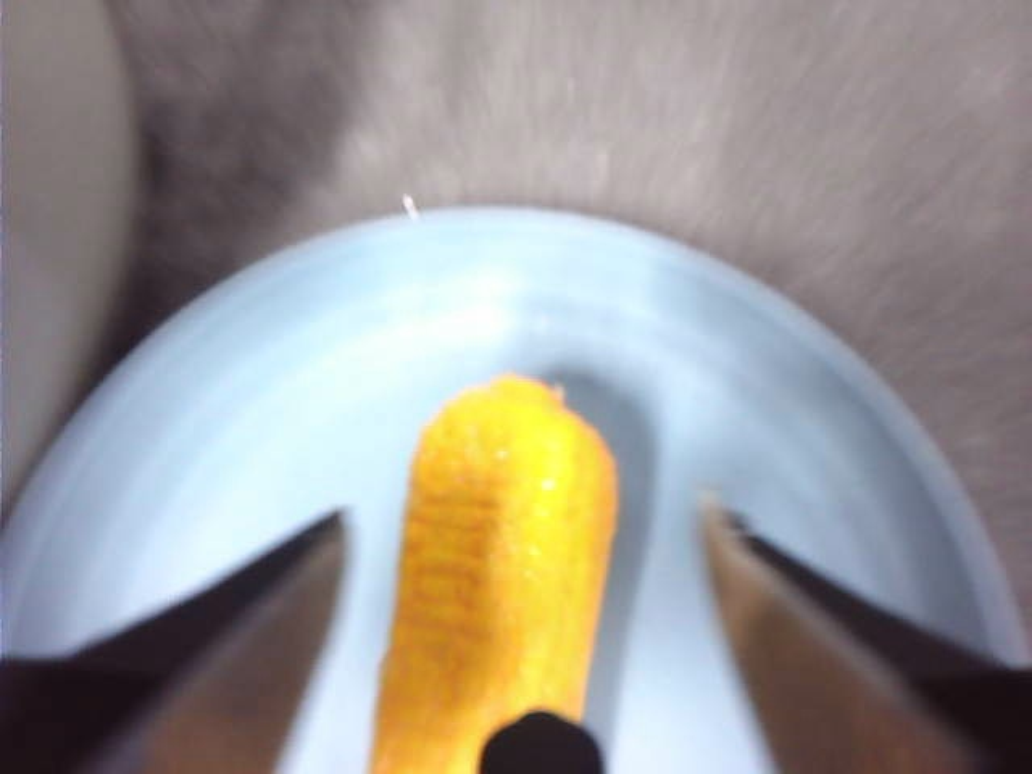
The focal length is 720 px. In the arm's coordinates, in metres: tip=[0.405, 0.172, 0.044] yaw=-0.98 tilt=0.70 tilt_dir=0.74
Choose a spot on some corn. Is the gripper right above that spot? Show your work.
Corn: at (502, 597)
Where the gripper would land: (528, 525)
Gap right in the picture ≈ -0.003 m
Gap up in the picture ≈ -0.012 m
Picture right, in the arm's axes = (cos(yaw), sin(yaw)) = (cos(-0.98), sin(-0.98)) = (0.557, -0.830)
Picture up, in the arm's axes = (-sin(yaw), cos(yaw)) = (0.830, 0.557)
Move = gap right * picture right + gap up * picture up = -0.003 * (0.557, -0.830) + (-0.012) * (0.830, 0.557) = (-0.012, -0.004) m
Target = tip + move = (0.405, 0.172) + (-0.012, -0.004) = (0.393, 0.168) m
Distance to move = sqrt((-0.012)^2 + (-0.004)^2) = 0.013 m
Lined up (within 0.02 m)? 0.013 < 0.02, so yes
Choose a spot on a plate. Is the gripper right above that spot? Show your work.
Plate: at (208, 421)
Where the gripper would land: (528, 525)
Gap right in the picture ≈ -0.075 m
Gap up in the picture ≈ 0.026 m
Picture right, in the arm's axes = (cos(yaw), sin(yaw)) = (cos(-0.98), sin(-0.98)) = (0.557, -0.830)
Picture up, in the arm's axes = (-sin(yaw), cos(yaw)) = (0.830, 0.557)
Move = gap right * picture right + gap up * picture up = -0.075 * (0.557, -0.830) + 0.026 * (0.830, 0.557) = (-0.020, 0.077) m
Target = tip + move = (0.405, 0.172) + (-0.020, 0.077) = (0.385, 0.249) m
Distance to move = sqrt((-0.020)^2 + 0.077^2) = 0.080 m
Lined up (within 0.02 m)? 0.080 >= 0.02, so no
